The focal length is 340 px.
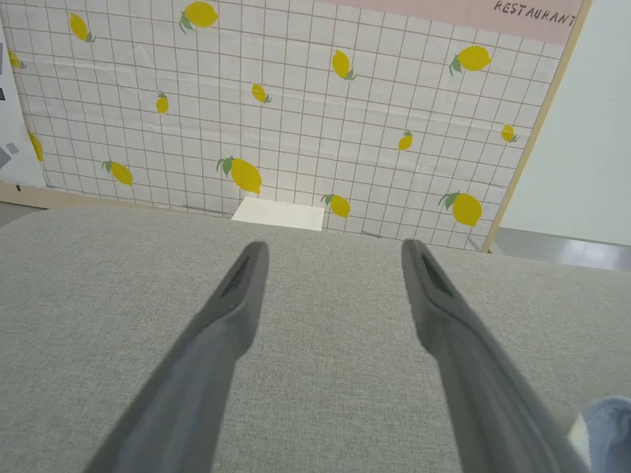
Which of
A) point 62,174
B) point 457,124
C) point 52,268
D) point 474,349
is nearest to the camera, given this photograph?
point 474,349

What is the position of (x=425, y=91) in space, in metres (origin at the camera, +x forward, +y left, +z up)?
(0.745, -0.247, 0.329)

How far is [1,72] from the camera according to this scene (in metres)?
0.783

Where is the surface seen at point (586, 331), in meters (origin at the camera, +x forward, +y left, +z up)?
(0.295, -0.243, -0.086)

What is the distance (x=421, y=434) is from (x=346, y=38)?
739 mm

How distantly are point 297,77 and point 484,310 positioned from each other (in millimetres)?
646

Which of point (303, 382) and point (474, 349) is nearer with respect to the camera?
point (474, 349)

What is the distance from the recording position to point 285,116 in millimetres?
798

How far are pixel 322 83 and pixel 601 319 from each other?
2.187ft

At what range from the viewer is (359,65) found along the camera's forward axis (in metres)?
0.728

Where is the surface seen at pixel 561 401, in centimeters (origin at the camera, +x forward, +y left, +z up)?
(22.8, -17.0, -11.5)

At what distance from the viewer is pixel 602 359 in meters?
0.266

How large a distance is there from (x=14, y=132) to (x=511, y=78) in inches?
48.76

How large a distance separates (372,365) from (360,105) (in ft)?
2.189

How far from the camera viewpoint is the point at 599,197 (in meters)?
1.022

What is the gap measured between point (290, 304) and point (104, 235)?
0.216 m

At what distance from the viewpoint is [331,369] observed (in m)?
0.232

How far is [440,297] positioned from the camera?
80 millimetres

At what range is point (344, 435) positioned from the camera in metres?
0.195

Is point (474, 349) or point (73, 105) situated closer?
point (474, 349)

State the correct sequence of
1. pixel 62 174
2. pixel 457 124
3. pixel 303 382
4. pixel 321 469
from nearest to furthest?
pixel 321 469 < pixel 303 382 < pixel 457 124 < pixel 62 174

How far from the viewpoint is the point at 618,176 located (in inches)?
38.67

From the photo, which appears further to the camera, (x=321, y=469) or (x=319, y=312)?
(x=319, y=312)
